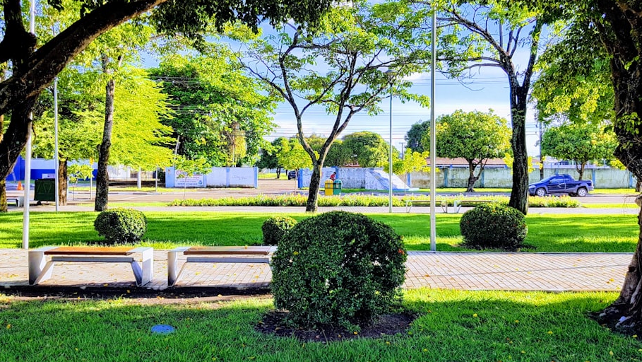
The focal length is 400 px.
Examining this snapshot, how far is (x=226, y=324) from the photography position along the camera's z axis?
4269 millimetres

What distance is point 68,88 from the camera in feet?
55.8

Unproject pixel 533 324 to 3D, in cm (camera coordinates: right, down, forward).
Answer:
(229, 154, 429)

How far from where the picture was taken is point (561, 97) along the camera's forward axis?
353 inches

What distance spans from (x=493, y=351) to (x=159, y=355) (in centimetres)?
291

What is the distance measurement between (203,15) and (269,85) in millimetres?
9557

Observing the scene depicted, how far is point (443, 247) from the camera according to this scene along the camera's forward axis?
9.43 meters

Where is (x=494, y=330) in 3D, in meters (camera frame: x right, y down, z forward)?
(1.76, 1.52, 4.06)

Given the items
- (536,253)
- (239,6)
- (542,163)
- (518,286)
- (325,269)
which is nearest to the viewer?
(325,269)

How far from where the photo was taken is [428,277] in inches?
265

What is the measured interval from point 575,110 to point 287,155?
25521 millimetres

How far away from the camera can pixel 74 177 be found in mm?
22709

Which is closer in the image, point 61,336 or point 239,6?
point 61,336

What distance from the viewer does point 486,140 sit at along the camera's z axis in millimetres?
32985

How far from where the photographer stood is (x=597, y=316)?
446 centimetres

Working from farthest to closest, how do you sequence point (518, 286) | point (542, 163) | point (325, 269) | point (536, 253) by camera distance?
point (542, 163), point (536, 253), point (518, 286), point (325, 269)

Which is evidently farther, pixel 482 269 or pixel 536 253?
pixel 536 253

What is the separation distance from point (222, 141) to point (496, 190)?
27.5m

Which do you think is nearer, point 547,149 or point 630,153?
point 630,153

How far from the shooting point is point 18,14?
457 cm

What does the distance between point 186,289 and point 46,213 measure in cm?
1296

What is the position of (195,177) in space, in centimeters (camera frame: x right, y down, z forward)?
(-1330, -34, 4309)

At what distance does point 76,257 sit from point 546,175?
48.0m
